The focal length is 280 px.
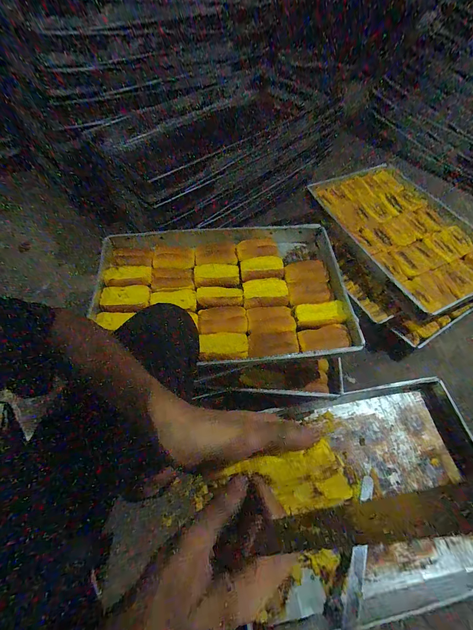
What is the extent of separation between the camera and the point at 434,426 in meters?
0.709

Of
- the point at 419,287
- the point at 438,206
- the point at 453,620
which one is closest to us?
the point at 453,620

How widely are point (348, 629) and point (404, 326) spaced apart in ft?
2.235

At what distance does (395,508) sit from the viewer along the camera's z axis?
0.648m

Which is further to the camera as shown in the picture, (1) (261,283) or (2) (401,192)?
(2) (401,192)

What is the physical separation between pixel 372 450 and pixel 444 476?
17.4cm

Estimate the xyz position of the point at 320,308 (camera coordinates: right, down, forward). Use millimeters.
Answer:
(198, -15, 652)

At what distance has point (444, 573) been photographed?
1.868 ft

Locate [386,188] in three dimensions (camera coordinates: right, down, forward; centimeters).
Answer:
(58.1, -49.2, 106.9)

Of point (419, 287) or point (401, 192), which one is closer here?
point (419, 287)

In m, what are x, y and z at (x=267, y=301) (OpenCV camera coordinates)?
(0.078, -0.033, 0.681)

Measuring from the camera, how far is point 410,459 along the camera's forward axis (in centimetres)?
68.3

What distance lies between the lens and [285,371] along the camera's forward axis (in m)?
0.629

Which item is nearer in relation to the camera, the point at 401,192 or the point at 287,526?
the point at 287,526

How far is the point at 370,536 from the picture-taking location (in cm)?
61.6

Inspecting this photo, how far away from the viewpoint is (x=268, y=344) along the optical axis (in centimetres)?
62.9

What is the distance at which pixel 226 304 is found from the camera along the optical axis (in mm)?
673

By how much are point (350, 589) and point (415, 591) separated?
0.448 ft

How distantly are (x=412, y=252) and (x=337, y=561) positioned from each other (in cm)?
85.2

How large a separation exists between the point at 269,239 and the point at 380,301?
0.378 metres

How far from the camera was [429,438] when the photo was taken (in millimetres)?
699

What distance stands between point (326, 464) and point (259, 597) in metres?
0.572

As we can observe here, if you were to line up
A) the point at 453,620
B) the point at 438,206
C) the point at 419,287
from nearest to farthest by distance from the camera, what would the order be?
the point at 453,620 → the point at 419,287 → the point at 438,206
